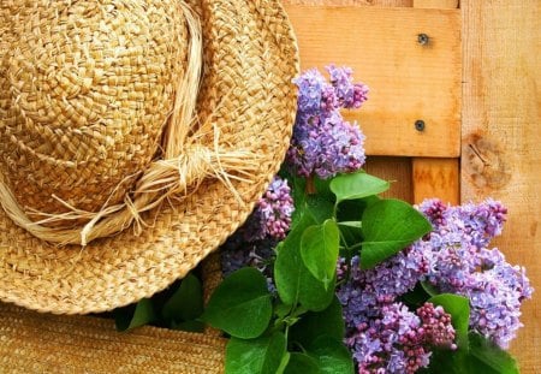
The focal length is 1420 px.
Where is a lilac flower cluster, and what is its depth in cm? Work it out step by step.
Position in the image: (476, 266)
Edges: (437, 200), (511, 339)
Size in the image = sqrt((511 - 437)^2 + (339 - 200)^2) = 157 px
Physical size: about 14.3 cm
Distance from the camera = focal length * physical size / size in the image = 1420 * 14.3 / 157 = 129.3 cm
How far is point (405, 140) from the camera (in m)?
1.42
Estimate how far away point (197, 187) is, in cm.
128.1
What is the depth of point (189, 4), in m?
1.32
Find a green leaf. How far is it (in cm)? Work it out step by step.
Position in the image: (298, 273)
Edges: (290, 231), (309, 309)
Size in the image = sqrt((309 - 290)^2 + (309 - 231)^2) = 80 px
Physical size: about 7.1 cm
Distance from the camera = focal length * physical size / size in the image = 1420 * 7.1 / 80 = 126.0 cm
